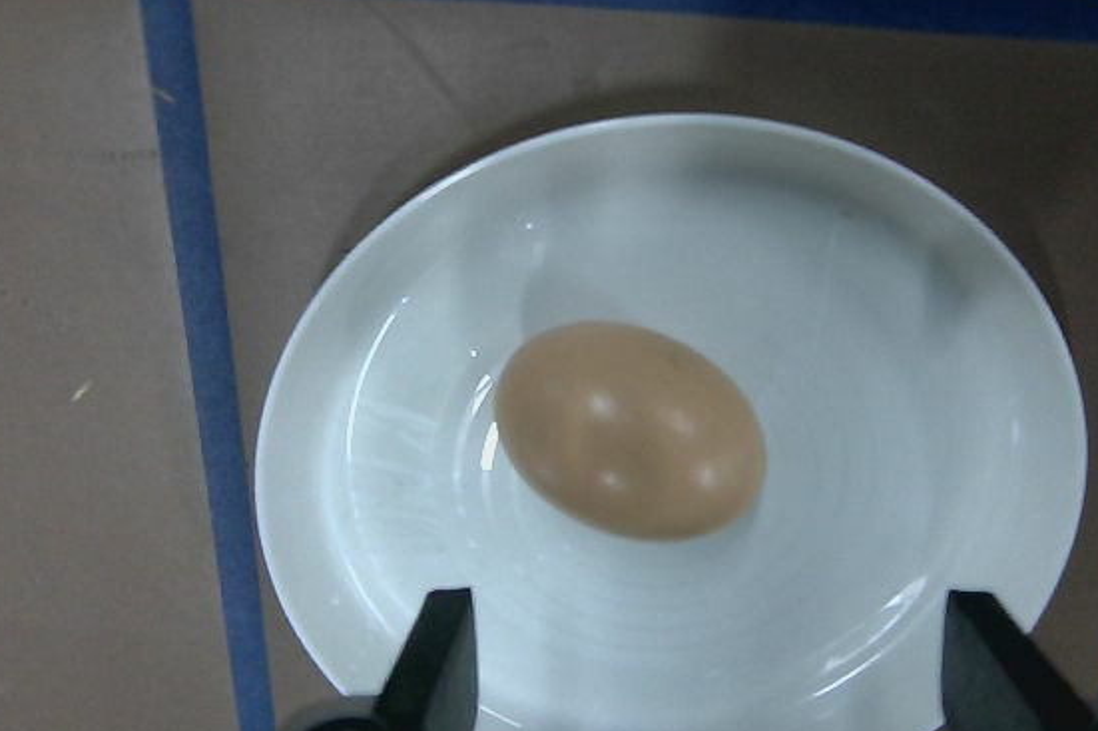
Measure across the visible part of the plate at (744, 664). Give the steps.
Physical span ≈ 18.3 cm
Edges: (258, 460), (1085, 460)
Span in pixels = 1085 − 258 = 827 px
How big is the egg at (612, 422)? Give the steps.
Physical span ≈ 6.8 cm
Edges: (504, 368), (757, 495)
Span in pixels = √((757 − 504)² + (495 − 368)²) = 283 px
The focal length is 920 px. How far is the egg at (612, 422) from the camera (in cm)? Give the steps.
Depth = focal length × physical span / span in pixels = 920 × 6.8 / 283 = 22.1 cm
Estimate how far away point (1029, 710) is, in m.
0.110
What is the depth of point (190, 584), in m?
0.237
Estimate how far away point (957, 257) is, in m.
0.191
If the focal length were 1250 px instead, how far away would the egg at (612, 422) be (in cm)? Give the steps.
Depth = focal length × physical span / span in pixels = 1250 × 6.8 / 283 = 30.0 cm
